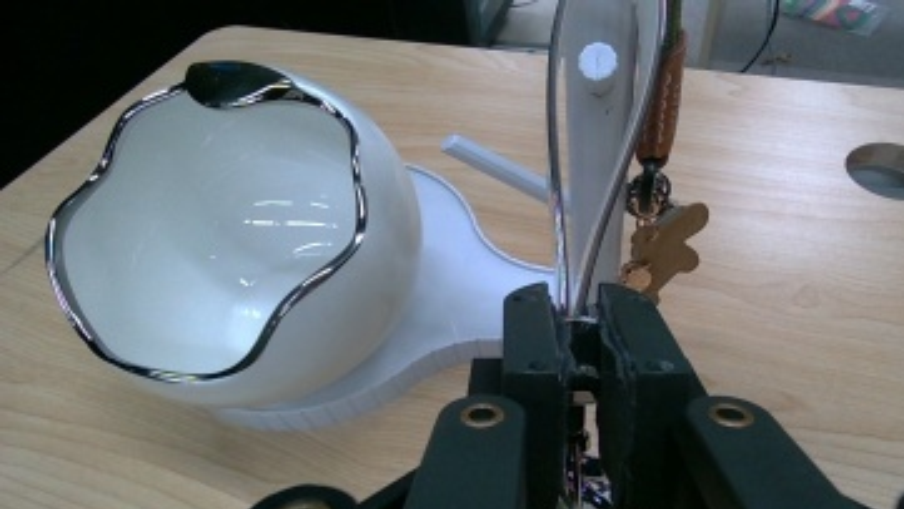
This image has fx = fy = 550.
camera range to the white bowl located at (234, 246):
25.4 cm
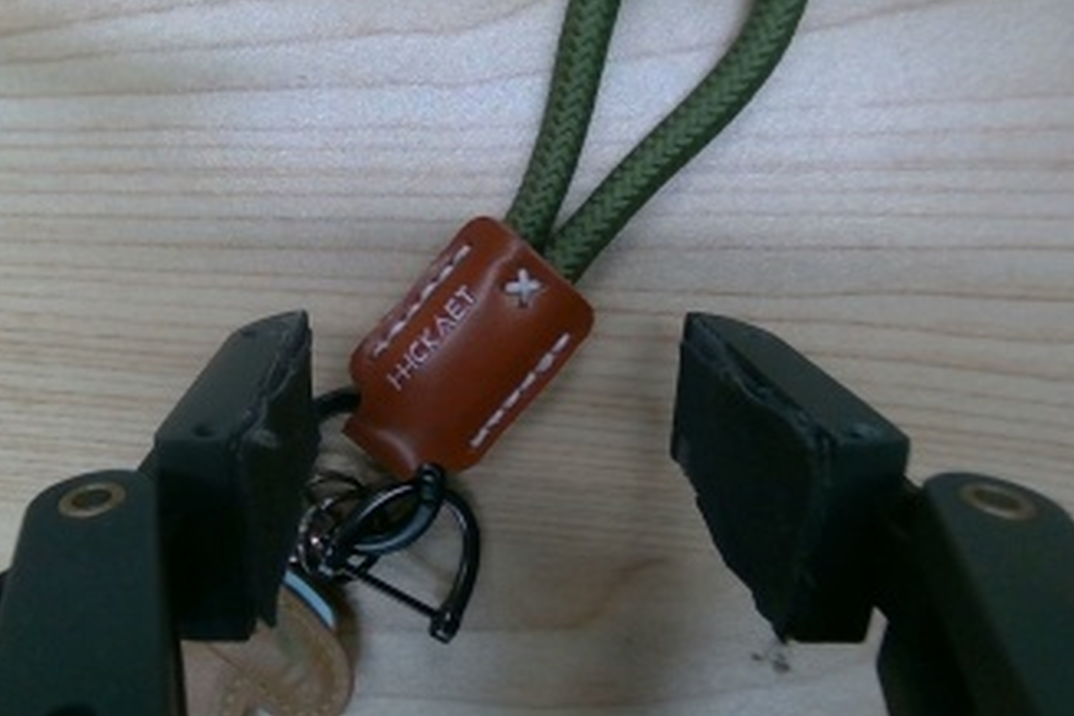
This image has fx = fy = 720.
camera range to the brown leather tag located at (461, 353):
10.3 cm
